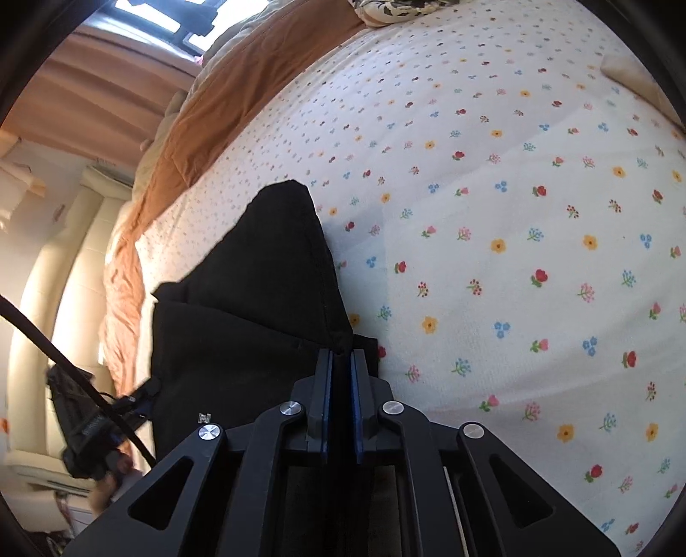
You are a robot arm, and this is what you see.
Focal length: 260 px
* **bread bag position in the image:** bread bag not found
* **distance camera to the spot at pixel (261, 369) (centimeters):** 15
